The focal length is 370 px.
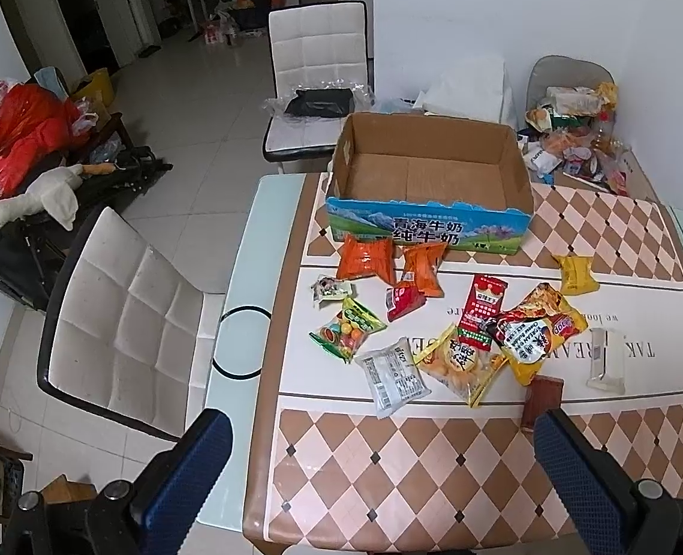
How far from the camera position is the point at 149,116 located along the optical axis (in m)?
2.398

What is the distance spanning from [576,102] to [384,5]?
746 mm

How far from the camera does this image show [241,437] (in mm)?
500

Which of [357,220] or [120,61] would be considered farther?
[120,61]

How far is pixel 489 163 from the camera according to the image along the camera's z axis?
0.732 m

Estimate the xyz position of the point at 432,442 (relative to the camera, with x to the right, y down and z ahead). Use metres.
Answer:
(0.123, 0.229, 0.466)

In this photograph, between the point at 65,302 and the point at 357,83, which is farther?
the point at 357,83

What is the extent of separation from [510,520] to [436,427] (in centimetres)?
17.9

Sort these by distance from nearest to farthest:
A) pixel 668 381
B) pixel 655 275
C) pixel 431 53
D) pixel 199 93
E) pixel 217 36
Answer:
pixel 668 381
pixel 655 275
pixel 431 53
pixel 199 93
pixel 217 36

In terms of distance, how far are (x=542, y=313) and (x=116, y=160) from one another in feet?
6.648

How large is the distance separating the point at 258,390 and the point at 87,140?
6.158 feet

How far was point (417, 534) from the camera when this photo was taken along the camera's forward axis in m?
0.399

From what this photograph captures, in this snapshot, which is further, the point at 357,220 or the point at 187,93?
the point at 187,93

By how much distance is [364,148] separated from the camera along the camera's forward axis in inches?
30.05

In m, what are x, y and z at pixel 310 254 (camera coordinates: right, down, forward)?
(-0.055, -0.041, 0.654)

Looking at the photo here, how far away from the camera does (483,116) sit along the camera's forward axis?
3.796ft

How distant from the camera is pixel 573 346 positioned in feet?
1.686

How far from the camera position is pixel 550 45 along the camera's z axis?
99.0cm

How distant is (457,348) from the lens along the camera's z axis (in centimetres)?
51.2

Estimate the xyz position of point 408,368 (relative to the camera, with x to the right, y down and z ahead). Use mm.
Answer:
(97, 134, 526)

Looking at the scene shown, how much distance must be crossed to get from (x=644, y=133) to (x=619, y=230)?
0.680m

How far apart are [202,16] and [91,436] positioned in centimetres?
414.6

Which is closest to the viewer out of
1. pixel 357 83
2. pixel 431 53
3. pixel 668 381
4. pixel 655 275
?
pixel 668 381
